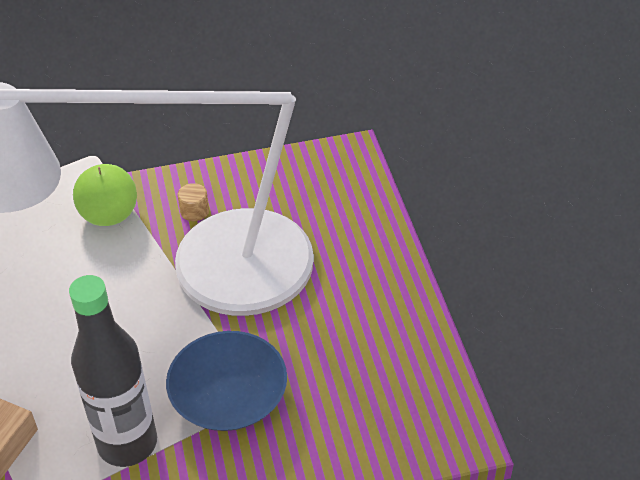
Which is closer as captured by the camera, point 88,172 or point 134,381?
point 134,381

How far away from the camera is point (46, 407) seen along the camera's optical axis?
111.1 centimetres

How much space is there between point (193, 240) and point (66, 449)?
28.3 centimetres

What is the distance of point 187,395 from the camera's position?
43.59 inches

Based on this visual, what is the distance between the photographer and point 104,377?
3.145 feet

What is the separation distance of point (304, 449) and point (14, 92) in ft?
1.427

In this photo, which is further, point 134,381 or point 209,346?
point 209,346

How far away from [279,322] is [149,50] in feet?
5.754

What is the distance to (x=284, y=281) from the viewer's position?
3.926 ft

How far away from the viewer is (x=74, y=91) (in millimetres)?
1012

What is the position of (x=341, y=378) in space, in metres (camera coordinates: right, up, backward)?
(0.022, -0.143, -1.131)

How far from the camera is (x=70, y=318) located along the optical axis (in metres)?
1.189

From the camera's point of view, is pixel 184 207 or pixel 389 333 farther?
pixel 184 207

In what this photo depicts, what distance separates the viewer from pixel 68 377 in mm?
1136

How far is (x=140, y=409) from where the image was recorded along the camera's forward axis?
1016mm

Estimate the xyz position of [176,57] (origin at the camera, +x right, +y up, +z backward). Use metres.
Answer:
(-0.362, 0.461, -2.772)

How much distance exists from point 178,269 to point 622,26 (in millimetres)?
1960
